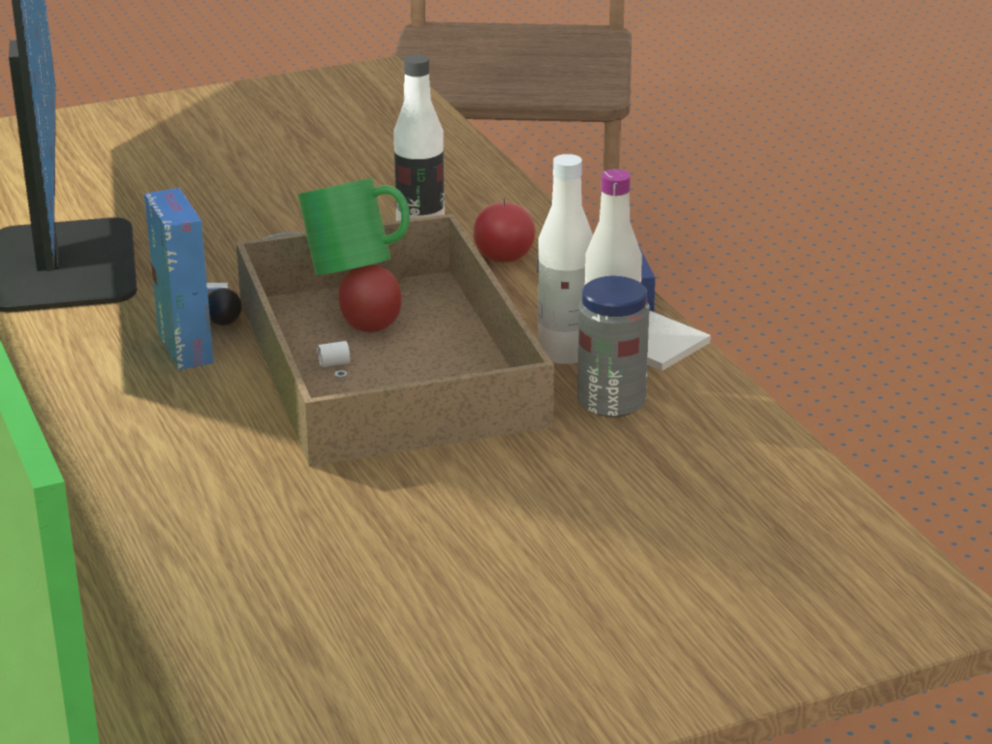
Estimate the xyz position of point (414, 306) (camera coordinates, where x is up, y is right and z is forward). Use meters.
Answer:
(0.076, -0.095, 2.305)

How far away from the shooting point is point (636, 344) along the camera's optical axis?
6.731 feet

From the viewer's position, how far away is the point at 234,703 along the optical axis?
168.7 centimetres

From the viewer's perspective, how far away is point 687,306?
149.36 inches

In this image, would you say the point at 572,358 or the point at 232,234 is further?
the point at 232,234

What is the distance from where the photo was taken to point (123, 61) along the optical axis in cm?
493.2

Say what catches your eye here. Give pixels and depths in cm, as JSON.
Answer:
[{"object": "jar", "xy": [612, 346], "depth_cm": 204.4}, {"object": "bottle", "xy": [418, 144], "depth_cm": 238.6}]

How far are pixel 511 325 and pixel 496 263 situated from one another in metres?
0.275

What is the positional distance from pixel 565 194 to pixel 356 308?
275mm

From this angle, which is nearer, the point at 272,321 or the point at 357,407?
the point at 357,407

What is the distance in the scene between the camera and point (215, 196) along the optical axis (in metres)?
2.579

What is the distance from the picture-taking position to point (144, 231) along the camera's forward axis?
249.0cm

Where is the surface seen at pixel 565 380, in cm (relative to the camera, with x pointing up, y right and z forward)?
(-0.9, 7.5, 216.1)

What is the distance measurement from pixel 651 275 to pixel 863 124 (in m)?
2.433

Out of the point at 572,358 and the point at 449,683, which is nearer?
the point at 449,683

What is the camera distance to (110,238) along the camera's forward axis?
96.38 inches

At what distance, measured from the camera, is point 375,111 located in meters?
2.825

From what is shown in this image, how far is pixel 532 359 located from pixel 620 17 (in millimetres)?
1823
